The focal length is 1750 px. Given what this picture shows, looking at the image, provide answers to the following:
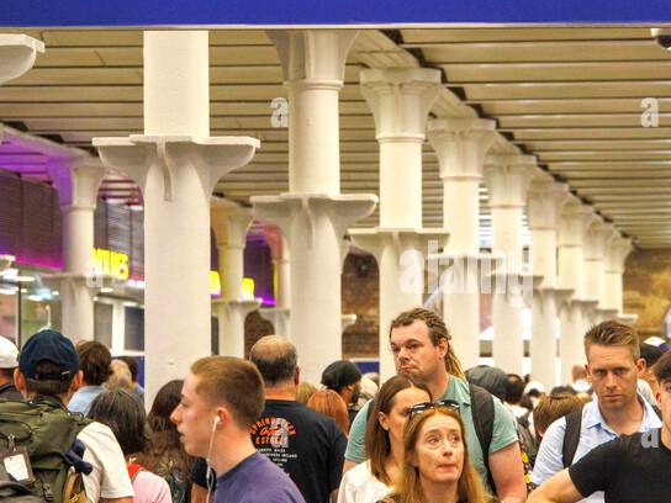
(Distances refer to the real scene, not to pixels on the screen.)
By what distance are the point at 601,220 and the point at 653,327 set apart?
12.6 metres

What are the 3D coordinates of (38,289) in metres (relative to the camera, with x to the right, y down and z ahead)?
(-6.00, 0.78, 36.14)

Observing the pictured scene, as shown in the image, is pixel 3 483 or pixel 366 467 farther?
pixel 366 467

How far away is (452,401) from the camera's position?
7.05 m

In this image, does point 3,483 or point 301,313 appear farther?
point 301,313

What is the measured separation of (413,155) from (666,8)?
594 inches

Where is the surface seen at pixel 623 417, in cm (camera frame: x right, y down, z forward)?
(108, 62, 653)

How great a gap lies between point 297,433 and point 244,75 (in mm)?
16666

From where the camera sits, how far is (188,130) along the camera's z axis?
11708mm

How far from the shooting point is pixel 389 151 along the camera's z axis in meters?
22.4

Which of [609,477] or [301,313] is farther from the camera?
[301,313]

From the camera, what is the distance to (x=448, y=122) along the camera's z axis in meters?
26.1

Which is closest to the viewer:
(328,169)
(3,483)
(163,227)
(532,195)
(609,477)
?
(3,483)

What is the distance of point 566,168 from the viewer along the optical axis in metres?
33.4

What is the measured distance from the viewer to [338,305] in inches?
695

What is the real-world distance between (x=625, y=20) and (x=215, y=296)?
33.4m

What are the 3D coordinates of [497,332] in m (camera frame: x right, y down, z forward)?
(2.74, 1.36, 29.53)

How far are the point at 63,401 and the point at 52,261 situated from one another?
2836 cm

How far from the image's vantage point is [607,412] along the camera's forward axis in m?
6.52

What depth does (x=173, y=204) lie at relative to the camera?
38.2 ft

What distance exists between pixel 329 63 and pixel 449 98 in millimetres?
7301

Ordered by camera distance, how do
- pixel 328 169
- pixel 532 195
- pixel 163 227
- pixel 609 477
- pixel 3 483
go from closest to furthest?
pixel 3 483
pixel 609 477
pixel 163 227
pixel 328 169
pixel 532 195

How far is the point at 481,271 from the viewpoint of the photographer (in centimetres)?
2851
